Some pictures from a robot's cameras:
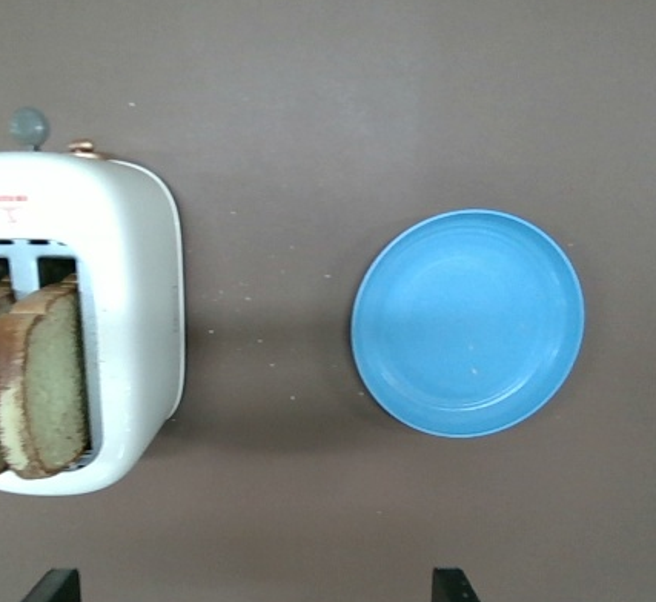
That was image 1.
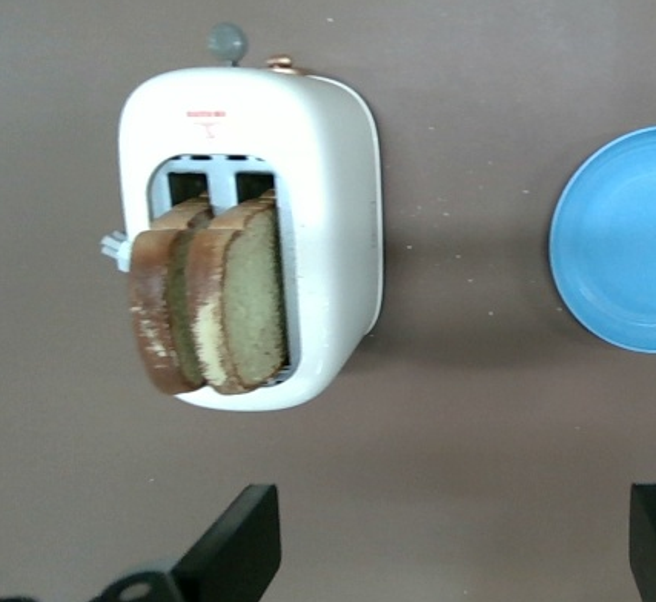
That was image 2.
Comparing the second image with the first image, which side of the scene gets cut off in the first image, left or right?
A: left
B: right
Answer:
A
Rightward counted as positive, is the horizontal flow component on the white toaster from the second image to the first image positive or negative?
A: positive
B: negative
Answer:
B
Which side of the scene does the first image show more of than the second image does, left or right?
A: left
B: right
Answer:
B
